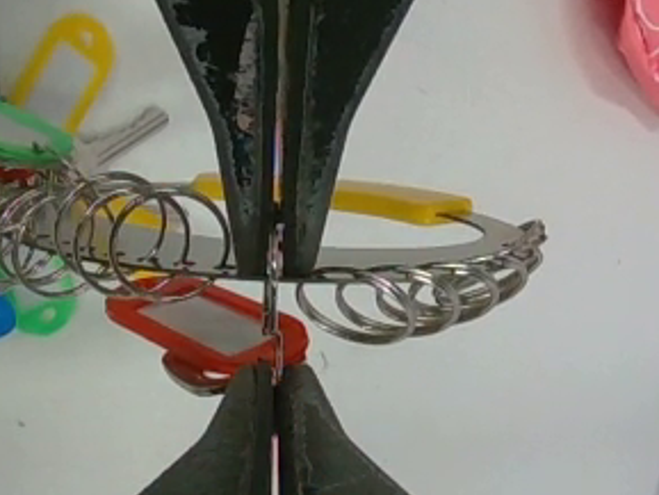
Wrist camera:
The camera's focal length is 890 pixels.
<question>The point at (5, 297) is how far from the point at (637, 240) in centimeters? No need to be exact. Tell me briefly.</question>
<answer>The straight-line distance between the point at (637, 240) and the point at (5, 297) is 41 centimeters.</answer>
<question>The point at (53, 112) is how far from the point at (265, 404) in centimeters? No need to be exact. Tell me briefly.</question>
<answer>The straight-line distance between the point at (265, 404) and the point at (53, 112) is 17 centimeters.</answer>
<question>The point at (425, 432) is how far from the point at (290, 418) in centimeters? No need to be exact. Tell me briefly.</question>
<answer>The straight-line distance between the point at (290, 418) and the point at (425, 432) is 33 centimeters.</answer>
